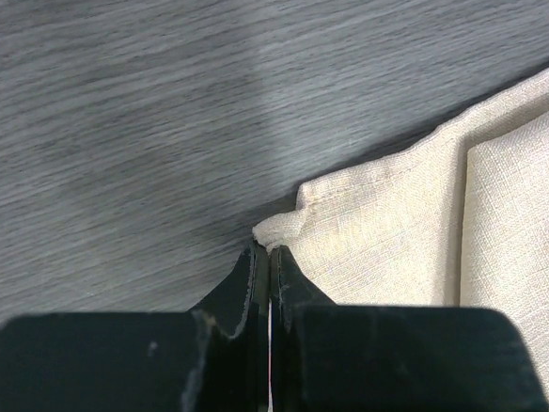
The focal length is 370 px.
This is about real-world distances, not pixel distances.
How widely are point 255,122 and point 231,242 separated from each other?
0.049m

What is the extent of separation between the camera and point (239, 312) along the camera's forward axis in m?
0.078

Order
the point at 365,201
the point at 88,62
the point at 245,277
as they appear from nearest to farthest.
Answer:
the point at 245,277 → the point at 88,62 → the point at 365,201

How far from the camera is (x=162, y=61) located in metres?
0.128

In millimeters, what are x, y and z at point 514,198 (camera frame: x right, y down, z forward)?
(98, -3, 149)

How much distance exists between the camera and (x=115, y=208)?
138mm

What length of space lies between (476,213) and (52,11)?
17.2cm

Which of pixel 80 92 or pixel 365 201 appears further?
pixel 365 201

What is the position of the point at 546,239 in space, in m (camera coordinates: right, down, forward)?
(0.116, 0.014, 0.154)

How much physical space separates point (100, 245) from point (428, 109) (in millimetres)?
142

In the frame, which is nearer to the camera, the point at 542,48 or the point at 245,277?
the point at 245,277

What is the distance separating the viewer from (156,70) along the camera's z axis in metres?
0.128

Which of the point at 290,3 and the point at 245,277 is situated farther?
the point at 290,3

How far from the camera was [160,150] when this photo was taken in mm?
136

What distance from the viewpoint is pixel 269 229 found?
14.7cm

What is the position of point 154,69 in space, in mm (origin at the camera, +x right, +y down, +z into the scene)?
(-42, -47, 128)

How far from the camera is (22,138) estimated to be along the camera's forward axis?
0.412ft

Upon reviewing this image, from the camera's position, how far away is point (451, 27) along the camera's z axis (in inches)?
5.67

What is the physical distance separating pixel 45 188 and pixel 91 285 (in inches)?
1.61

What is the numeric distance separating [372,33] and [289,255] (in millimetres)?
89

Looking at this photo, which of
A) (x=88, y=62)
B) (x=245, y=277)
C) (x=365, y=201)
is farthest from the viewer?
(x=365, y=201)

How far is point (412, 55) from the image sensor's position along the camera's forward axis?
144 mm

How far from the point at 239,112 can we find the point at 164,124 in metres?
0.028
